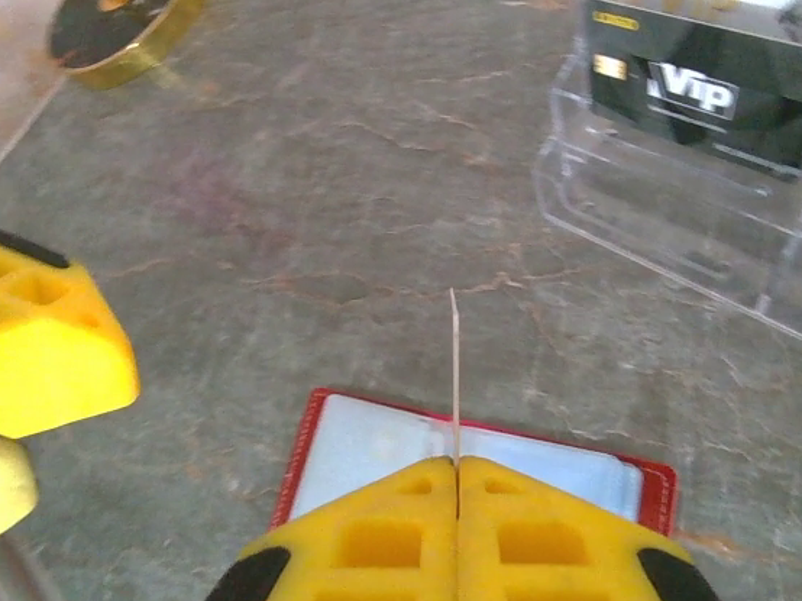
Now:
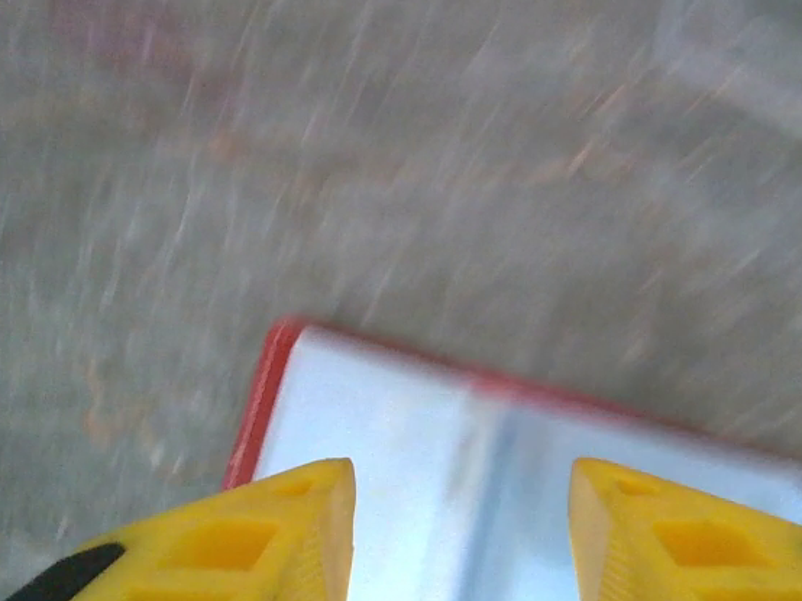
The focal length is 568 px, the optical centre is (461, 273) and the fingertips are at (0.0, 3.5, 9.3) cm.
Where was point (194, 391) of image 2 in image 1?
[260, 441]
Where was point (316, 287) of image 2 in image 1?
[339, 368]
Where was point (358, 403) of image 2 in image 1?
[363, 438]
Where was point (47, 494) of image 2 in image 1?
[157, 518]
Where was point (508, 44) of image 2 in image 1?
[456, 212]
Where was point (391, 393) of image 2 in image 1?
[384, 430]
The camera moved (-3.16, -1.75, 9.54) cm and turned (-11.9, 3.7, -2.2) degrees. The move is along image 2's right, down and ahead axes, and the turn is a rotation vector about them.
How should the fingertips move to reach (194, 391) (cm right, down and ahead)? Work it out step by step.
In image 1: (260, 441)
Lens distortion: small
With the camera's turn undone = (260, 441) rotated by (11.9, -3.7, 2.2) degrees = (222, 313)
Disparity in y = 313 - 391 = -78 px
Pixels from centre = 313 - 273 = 40 px
Depth = (focal length · move down - pixels from centre · move ahead) / disparity = (568 · (-1.75) - 40 · 9.54) / (-78) = (-994 - 381.6) / (-78) = -1375.6 / (-78) = 17.6 cm
Right of the camera = (x - centre x) · depth / focal length = (194 - 461) · 17.6 / 568 = -8.3 cm
Down from the camera = (y - centre y) · depth / focal length = (391 - 273) · 17.6 / 568 = 3.7 cm
Offset = (right, down, depth) - fingertips = (-8.3, 3.7, 17.6) - (0.0, 3.5, 9.3) = (-8.3, 0.2, 8.3) cm
Would the fingertips close on that exact spot? no
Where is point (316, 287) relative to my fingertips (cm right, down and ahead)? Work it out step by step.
In image 1: (339, 368)
Lens distortion: small
With the camera's turn undone = (339, 368) rotated by (11.9, -3.7, 2.2) degrees = (300, 244)
Disparity in y = 244 - 287 = -43 px
Pixels from centre = 244 - 273 = -29 px
Depth = (focal length · move down - pixels from centre · move ahead) / disparity = (568 · (-1.75) - (-29) · 9.54) / (-43) = (-994 - (-276.66)) / (-43) = -717.34 / (-43) = 16.7 cm
Right of the camera = (x - centre x) · depth / focal length = (316 - 461) · 16.7 / 568 = -4.3 cm
Down from the camera = (y - centre y) · depth / focal length = (287 - 273) · 16.7 / 568 = 0.4 cm
Offset = (right, down, depth) - fingertips = (-4.3, 0.4, 16.7) - (0.0, 3.5, 9.3) = (-4.3, -3.1, 7.4) cm
Would the fingertips close on that exact spot? no
